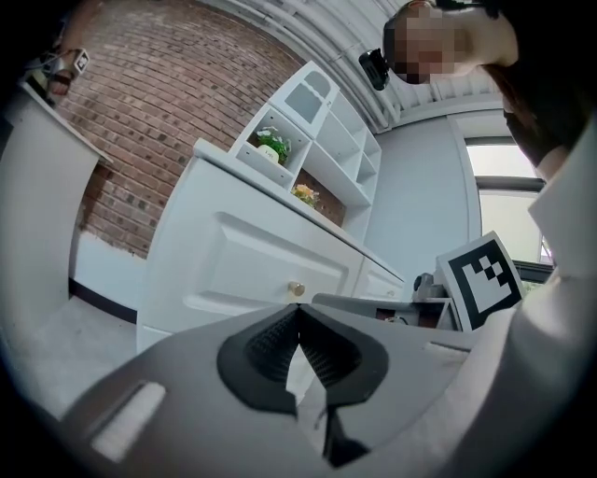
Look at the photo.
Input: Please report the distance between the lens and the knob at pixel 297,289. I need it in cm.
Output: 20.3
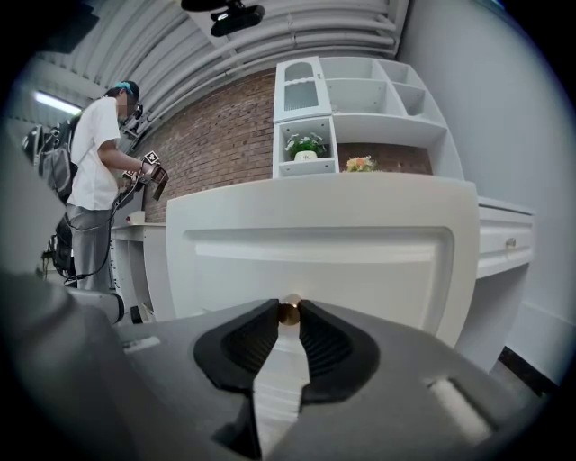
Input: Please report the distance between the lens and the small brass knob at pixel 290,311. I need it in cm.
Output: 9.7
